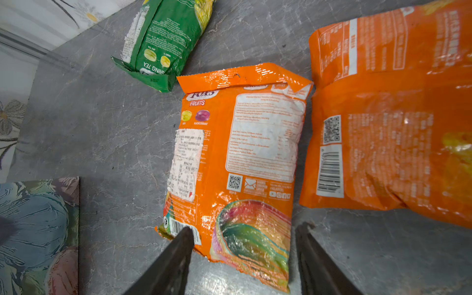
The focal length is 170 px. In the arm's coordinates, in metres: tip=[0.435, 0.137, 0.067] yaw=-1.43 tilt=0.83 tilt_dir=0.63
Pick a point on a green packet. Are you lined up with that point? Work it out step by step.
Green packet: at (165, 38)
Spot straight below the gripper: (261, 224)
Gap right in the picture ≈ -0.105 m
Gap up in the picture ≈ 0.185 m
Picture right, in the arm's axes = (cos(yaw), sin(yaw)) = (cos(-1.43), sin(-1.43)) = (0.140, -0.990)
Picture up, in the arm's axes = (-sin(yaw), cos(yaw)) = (0.990, 0.140)
Move = gap right · picture right + gap up · picture up = -0.105 · (0.140, -0.990) + 0.185 · (0.990, 0.140) = (0.168, 0.130) m
Goal = tip + move = (0.435, 0.137) + (0.168, 0.130) = (0.603, 0.267) m
Distance to move = √(0.168² + 0.130²) = 0.212 m
Lined up (within 0.02 m)? 0.212 ≥ 0.02, so no
